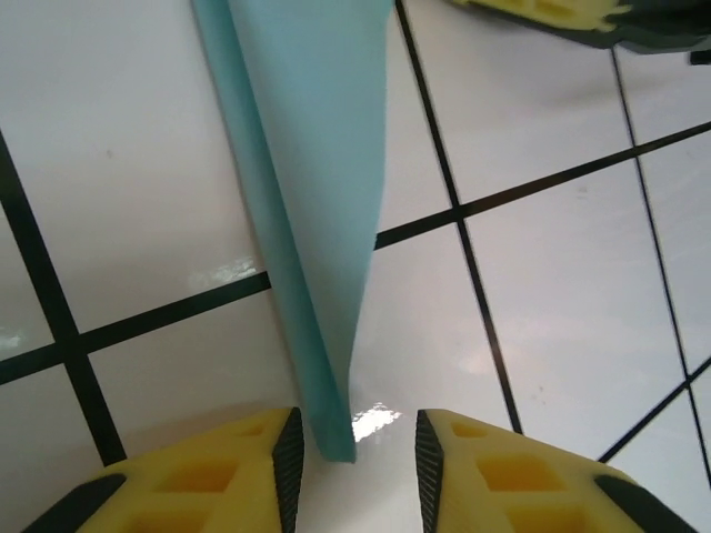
Is 0.1m more than the distance from the fingertips to the light teal-blue paper sheet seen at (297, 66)?

Yes.

